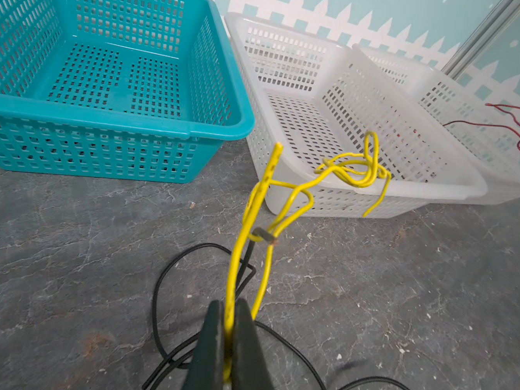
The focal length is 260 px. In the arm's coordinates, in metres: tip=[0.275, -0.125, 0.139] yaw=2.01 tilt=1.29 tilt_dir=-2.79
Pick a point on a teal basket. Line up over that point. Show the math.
Teal basket: pixel (73, 63)
Spot straight below the gripper: (222, 317)
Error right in the image: about -0.196 m
Error up in the image: about 0.352 m
Image right, in the arm's axes = (cos(yaw), sin(yaw)) = (cos(2.01), sin(2.01)) = (-0.425, 0.905)
Image up, in the arm's axes = (-sin(yaw), cos(yaw)) = (-0.905, -0.425)
Move = error right * image right + error up * image up = -0.196 * (-0.425, 0.905) + 0.352 * (-0.905, -0.425) = (-0.235, -0.327) m
New position = tip + move = (0.275, -0.125) + (-0.235, -0.327) = (0.040, -0.452) m
Distance to move = sqrt((-0.235)^2 + (-0.327)^2) = 0.403 m
Already lined up (within 0.02 m)? 0.403 >= 0.02, so no
